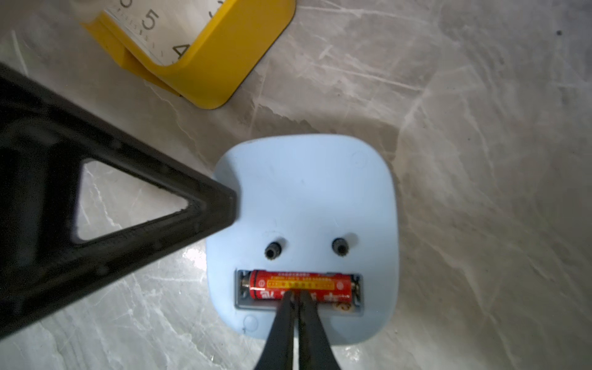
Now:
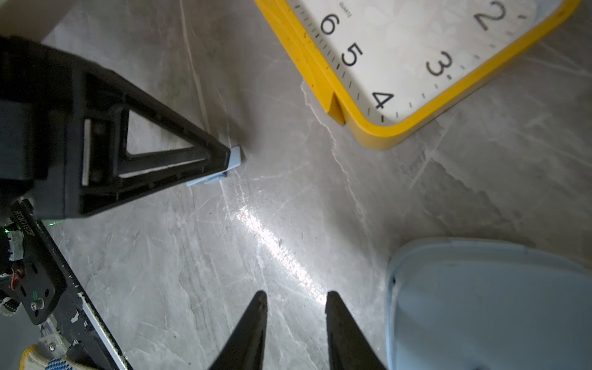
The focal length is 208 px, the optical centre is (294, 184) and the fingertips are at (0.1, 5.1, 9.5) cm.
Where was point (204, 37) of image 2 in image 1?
[38, 47]
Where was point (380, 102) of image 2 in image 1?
[180, 54]
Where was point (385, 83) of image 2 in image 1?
[182, 37]
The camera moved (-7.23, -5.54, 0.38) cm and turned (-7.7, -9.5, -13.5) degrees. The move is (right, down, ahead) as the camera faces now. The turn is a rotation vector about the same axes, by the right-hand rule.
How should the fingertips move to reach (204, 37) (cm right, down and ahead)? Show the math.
In image 1: (38, 47)
Lens distortion: small
With the camera's turn undone = (38, 47) rotated by (7.7, 9.5, 13.5) degrees = (126, -21)
Disparity in x = 126 - 204 = -78 px
Pixels from centre = 126 - 294 = -168 px
Depth = (focal length * move right - pixels from centre * move ahead) / disparity = (208 * (-7.23) - (-168) * 0.38) / (-78) = (-1503.84 - (-63.84)) / (-78) = -1440 / (-78) = 18.5 cm
Right of the camera: about -8.1 cm
Down from the camera: about -12.2 cm
Offset = (right, down, depth) - fingertips = (-8.1, -12.2, 18.5) - (0.1, 5.1, 9.5) = (-8.2, -17.3, 9.0) cm
Would closing now pinch that exact spot? no
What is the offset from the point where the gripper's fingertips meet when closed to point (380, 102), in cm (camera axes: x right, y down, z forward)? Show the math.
In image 1: (180, 54)
Lens distortion: small
With the camera's turn undone = (180, 54) rotated by (7.7, 9.5, 13.5) degrees = (249, 1)
Disparity in x = 249 - 380 = -131 px
Pixels from centre = 249 - 294 = -45 px
Depth = (focal length * move right - pixels from centre * move ahead) / disparity = (208 * (-7.23) - (-45) * 0.38) / (-131) = (-1503.84 - (-17.1)) / (-131) = -1486.74 / (-131) = 11.3 cm
Right of the camera: about 4.6 cm
Down from the camera: about -4.1 cm
Offset = (right, down, depth) - fingertips = (4.6, -4.1, 11.3) - (0.1, 5.1, 9.5) = (4.5, -9.2, 1.8) cm
Would closing now pinch that exact spot? no
